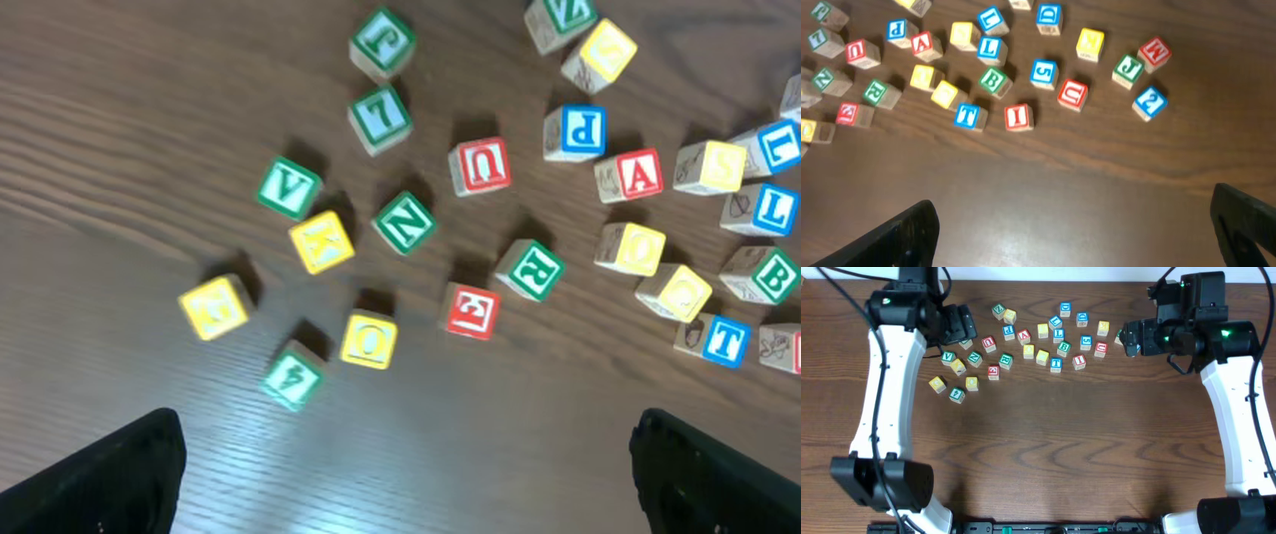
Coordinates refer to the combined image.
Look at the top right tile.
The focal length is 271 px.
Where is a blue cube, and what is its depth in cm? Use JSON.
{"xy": [1042, 73], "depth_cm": 34.9}
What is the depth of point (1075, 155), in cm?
35.6
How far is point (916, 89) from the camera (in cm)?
40.1
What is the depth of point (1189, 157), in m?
0.339
